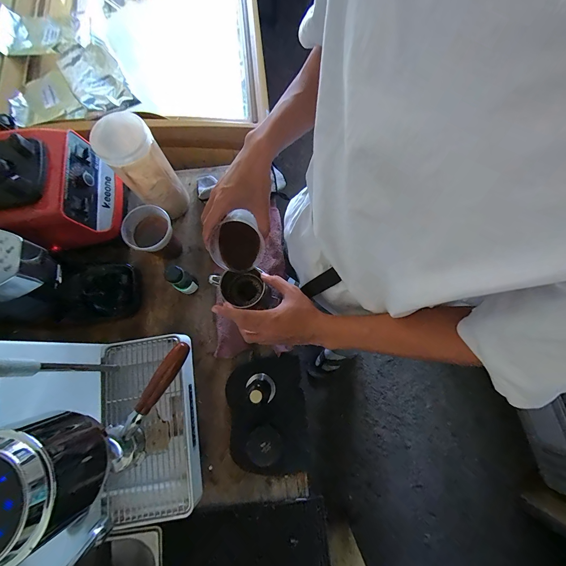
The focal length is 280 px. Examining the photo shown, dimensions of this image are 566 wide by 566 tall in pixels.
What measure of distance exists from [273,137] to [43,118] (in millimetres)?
676

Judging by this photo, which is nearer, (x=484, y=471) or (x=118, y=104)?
(x=118, y=104)

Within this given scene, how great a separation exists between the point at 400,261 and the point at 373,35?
7.34 inches

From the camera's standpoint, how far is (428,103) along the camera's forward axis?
18.8 cm

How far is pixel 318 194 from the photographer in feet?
1.154

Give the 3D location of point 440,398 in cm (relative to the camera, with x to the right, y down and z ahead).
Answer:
(71.1, 52.1, 126.7)

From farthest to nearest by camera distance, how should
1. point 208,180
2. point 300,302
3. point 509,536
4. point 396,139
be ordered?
point 509,536
point 208,180
point 300,302
point 396,139

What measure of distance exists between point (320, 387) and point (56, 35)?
1.515m

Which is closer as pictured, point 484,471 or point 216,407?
point 216,407

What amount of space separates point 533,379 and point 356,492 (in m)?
1.194

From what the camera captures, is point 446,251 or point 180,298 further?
point 180,298

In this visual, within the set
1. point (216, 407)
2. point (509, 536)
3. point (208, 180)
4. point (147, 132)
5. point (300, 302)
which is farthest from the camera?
point (509, 536)

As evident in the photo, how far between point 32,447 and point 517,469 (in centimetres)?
158.3

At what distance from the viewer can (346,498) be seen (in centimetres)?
112.7

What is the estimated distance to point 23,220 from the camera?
0.453 meters

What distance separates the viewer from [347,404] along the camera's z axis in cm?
127.4

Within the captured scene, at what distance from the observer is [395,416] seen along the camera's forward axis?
4.124 ft

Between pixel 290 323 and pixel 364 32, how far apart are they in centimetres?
31.7

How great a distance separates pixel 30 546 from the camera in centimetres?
22.7

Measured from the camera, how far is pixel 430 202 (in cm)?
22.2

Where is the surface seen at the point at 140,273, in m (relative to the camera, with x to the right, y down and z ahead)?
(-0.306, -0.021, 0.604)

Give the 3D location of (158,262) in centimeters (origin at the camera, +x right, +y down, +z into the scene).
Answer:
(-27.7, -4.6, 62.5)

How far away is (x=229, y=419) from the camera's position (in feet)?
1.819
